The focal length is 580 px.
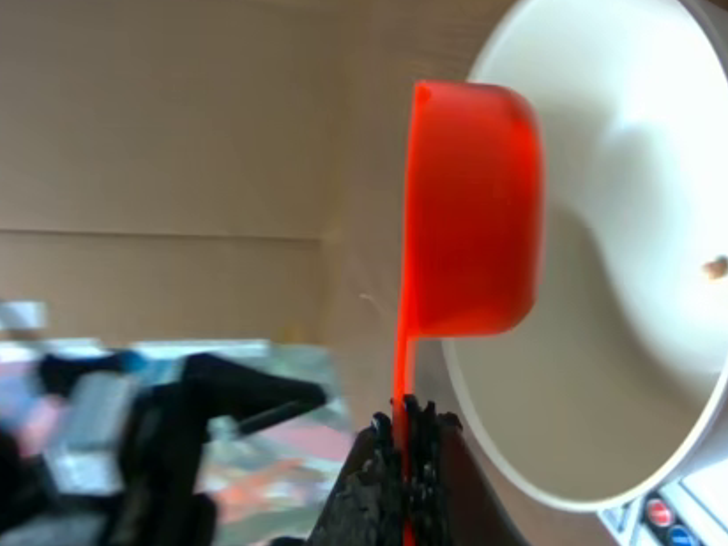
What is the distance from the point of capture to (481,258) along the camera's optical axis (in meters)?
0.10

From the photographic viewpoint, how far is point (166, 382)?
0.34 meters

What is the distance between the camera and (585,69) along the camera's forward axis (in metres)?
0.20

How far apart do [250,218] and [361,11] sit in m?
0.38

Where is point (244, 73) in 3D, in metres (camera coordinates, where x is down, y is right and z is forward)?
(-0.311, -0.184, 0.892)

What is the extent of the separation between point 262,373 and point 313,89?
67.5 centimetres

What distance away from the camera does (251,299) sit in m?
1.06

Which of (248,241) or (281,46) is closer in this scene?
(281,46)

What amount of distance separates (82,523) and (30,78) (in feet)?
2.49

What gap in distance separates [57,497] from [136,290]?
747 mm

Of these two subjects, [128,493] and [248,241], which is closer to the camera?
[128,493]

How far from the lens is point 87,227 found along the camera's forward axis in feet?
3.13

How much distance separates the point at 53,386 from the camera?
28.1cm

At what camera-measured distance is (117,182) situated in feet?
3.05

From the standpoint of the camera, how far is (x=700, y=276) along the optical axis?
0.19 m

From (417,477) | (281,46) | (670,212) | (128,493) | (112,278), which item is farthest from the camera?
(112,278)

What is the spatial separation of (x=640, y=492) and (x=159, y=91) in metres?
0.90

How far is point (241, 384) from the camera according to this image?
1.112ft

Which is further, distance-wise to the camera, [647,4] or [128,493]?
[128,493]

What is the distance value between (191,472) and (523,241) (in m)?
0.28

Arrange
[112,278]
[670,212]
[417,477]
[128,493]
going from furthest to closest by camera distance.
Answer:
[112,278] → [128,493] → [670,212] → [417,477]

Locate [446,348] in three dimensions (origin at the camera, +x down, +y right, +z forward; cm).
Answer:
(3.4, 3.7, 25.4)

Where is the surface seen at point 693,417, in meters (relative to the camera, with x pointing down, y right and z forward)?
(0.051, 0.116, 0.195)
